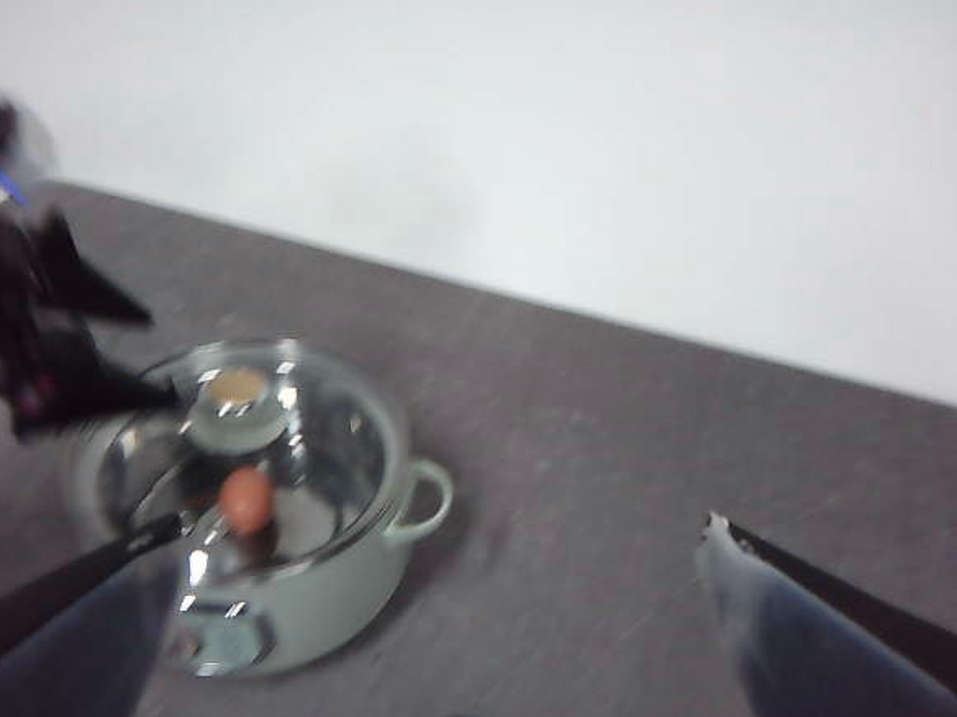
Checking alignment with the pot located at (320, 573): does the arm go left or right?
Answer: left
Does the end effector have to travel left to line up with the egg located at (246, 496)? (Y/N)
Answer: Y
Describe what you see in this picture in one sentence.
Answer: A pale green pot with a clear lid and a brown egg sits on a grey table against a white background, with your gripper's fingers at the bottom and another dark gripper at the left.
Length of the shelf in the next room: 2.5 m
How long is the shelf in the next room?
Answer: 2.5 m
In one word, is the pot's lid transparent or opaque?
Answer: Transparent
